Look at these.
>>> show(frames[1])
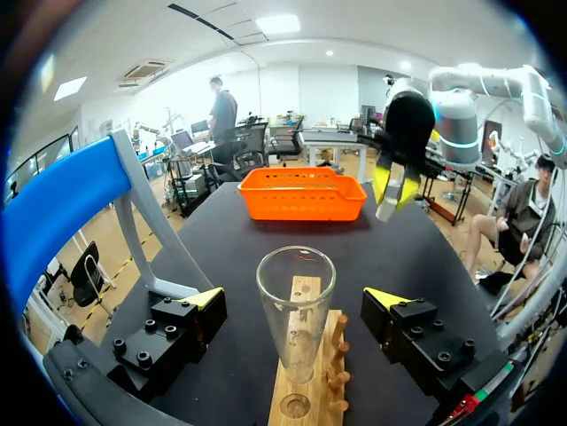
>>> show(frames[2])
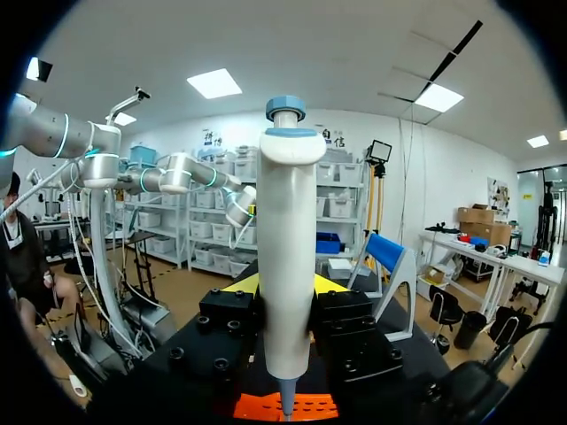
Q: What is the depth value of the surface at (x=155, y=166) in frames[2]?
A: The surface at (x=155, y=166) in frames[2] lies at roughly 305.6 cm from the camera.
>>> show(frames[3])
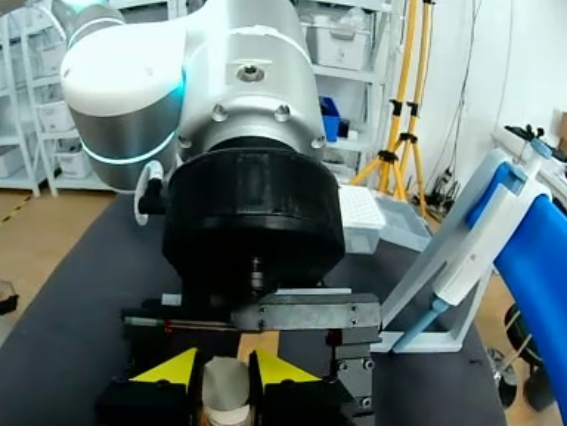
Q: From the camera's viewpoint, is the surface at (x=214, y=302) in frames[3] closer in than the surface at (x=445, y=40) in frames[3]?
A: yes
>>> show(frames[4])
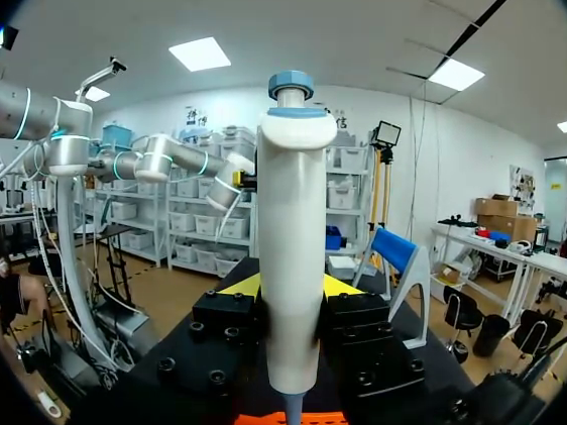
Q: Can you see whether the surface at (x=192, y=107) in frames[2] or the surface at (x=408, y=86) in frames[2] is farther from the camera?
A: When the surface at (x=192, y=107) in frames[2] and the surface at (x=408, y=86) in frames[2] are compared by camera distance, the farther is the surface at (x=192, y=107) in frames[2].
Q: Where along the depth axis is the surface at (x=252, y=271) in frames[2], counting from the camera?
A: The picture puts the surface at (x=252, y=271) in frames[2] at a depth of 90.7 cm.
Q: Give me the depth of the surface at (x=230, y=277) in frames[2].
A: Relative to the camera, the surface at (x=230, y=277) in frames[2] sits at a depth of 242.4 cm.
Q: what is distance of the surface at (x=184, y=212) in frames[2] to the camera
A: Seen from the camera, the surface at (x=184, y=212) in frames[2] lies at a depth of 276.3 cm.
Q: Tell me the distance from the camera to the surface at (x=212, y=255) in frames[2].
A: Relative to the camera, the surface at (x=212, y=255) in frames[2] sits at a depth of 238.6 cm.
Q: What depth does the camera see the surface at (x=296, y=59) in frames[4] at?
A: Measured from the camera, the surface at (x=296, y=59) in frames[4] is 197.6 cm away.
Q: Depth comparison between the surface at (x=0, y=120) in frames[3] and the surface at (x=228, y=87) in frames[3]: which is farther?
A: Between the surface at (x=0, y=120) in frames[3] and the surface at (x=228, y=87) in frames[3], the greater distance from the camera belongs to the surface at (x=0, y=120) in frames[3].
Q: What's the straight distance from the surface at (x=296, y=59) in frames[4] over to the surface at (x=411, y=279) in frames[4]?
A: The estimated distance from the surface at (x=411, y=279) in frames[4] to the surface at (x=296, y=59) in frames[4] is 249.0 cm.
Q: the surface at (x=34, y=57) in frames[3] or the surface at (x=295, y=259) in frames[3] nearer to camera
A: Comparing the surface at (x=34, y=57) in frames[3] and the surface at (x=295, y=259) in frames[3], the smaller distance from the camera belongs to the surface at (x=295, y=259) in frames[3].
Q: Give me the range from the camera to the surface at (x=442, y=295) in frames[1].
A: Looking through the camera, the surface at (x=442, y=295) in frames[1] is about 23.4 cm away.
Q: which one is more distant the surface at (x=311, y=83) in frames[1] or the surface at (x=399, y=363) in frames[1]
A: For the surface at (x=311, y=83) in frames[1] versus the surface at (x=399, y=363) in frames[1], the deeper object is the surface at (x=311, y=83) in frames[1].
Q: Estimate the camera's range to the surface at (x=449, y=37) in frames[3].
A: The depth of the surface at (x=449, y=37) in frames[3] is 183.3 cm.
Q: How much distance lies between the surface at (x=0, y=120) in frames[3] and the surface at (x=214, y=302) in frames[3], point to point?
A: Between the surface at (x=0, y=120) in frames[3] and the surface at (x=214, y=302) in frames[3], the distance is 346.4 cm.
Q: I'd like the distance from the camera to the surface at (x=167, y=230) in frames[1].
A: The z-distance from the camera to the surface at (x=167, y=230) in frames[1] is 18.2 cm.
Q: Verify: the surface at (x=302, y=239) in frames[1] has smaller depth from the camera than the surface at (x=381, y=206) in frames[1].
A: no
